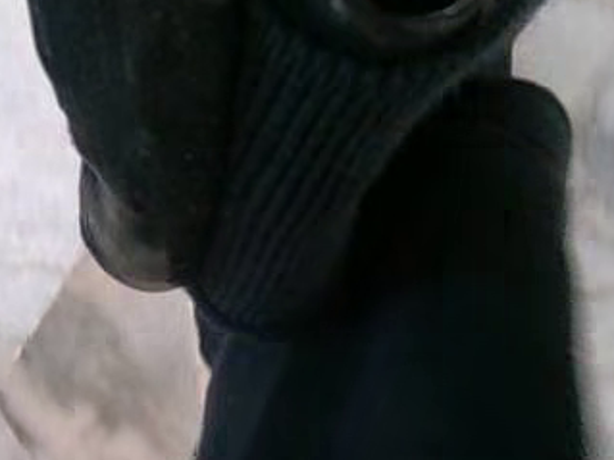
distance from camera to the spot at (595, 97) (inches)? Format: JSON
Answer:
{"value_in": 25.7}
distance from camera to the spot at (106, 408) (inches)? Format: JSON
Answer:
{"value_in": 28.0}
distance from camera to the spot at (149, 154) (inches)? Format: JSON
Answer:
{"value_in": 2.4}
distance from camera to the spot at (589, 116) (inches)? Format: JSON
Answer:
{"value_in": 25.8}
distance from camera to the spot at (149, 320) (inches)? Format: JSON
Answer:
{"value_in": 27.2}
